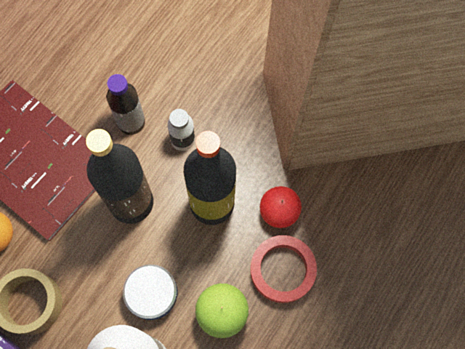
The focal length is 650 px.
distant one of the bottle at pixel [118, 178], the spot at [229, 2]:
the spot at [229, 2]
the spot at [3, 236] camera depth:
102 cm
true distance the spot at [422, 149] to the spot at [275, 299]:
37 cm
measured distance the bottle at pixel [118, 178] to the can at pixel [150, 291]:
22 cm
